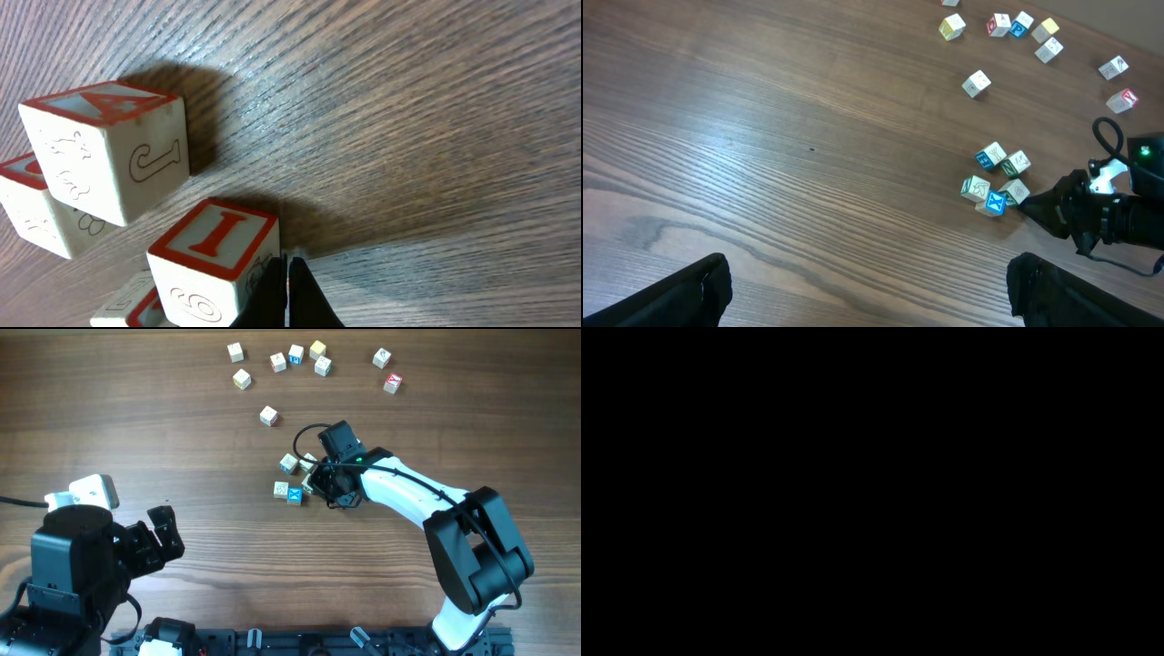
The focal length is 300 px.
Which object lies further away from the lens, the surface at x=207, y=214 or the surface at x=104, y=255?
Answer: The surface at x=104, y=255 sits farther back.
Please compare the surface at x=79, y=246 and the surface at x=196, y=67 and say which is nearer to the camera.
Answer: Closer: the surface at x=196, y=67
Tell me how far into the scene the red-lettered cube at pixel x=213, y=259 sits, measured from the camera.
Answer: Estimated at 3.2 inches.
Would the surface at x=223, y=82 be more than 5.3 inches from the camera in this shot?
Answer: No.
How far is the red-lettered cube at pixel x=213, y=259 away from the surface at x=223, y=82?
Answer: Somewhere around 1.9 inches.
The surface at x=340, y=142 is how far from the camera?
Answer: Around 3.1 inches.
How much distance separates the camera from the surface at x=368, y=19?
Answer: Estimated at 2.5 inches.
